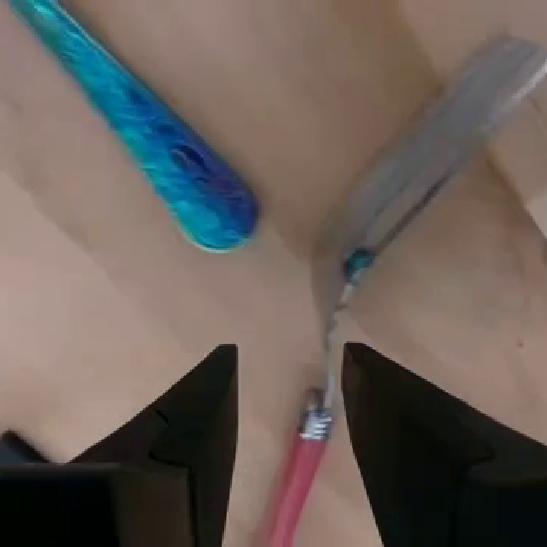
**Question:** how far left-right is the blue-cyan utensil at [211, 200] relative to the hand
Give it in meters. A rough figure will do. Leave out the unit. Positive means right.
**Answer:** -0.02

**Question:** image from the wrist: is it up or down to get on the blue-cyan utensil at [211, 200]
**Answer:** up

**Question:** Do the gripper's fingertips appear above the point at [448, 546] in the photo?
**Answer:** yes

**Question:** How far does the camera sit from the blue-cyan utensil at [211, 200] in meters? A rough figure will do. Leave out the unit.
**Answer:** 0.11

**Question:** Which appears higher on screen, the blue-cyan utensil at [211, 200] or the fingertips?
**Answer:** the blue-cyan utensil at [211, 200]

